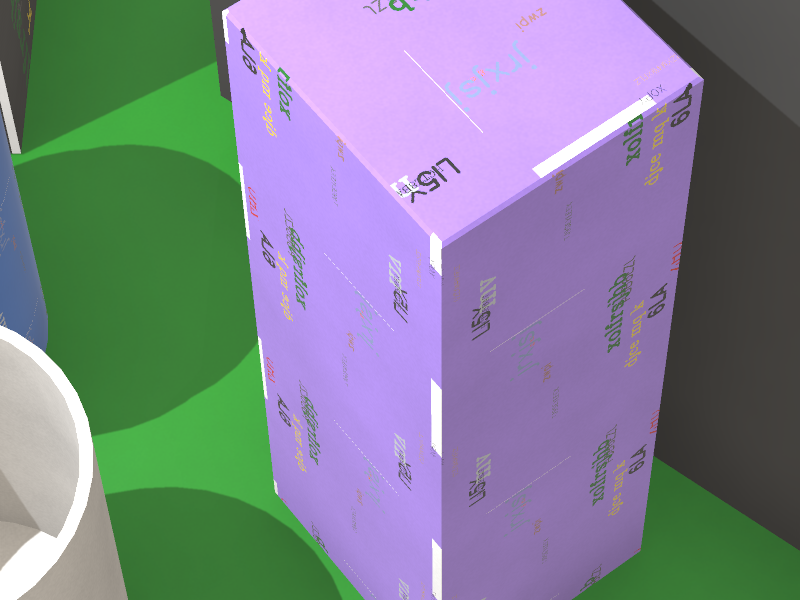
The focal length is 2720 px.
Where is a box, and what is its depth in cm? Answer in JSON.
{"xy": [462, 279], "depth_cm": 52.7}
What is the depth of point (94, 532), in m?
0.61
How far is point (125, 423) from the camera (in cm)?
72.8
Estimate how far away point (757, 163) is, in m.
0.59
